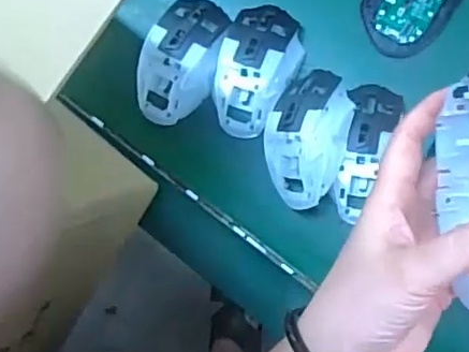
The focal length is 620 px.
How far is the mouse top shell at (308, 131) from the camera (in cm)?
50.9
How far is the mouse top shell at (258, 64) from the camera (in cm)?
54.0
